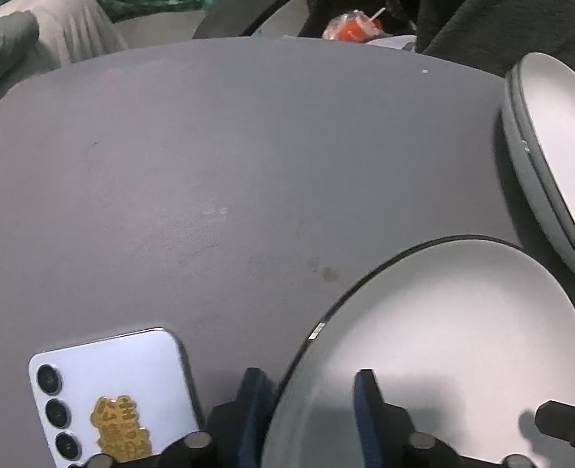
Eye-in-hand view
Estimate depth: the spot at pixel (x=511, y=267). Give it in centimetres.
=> Around 11.7cm.
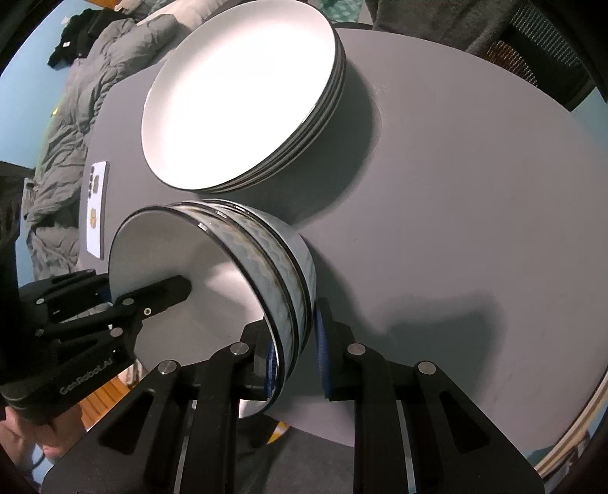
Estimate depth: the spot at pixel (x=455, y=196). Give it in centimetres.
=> Around 12.6cm.
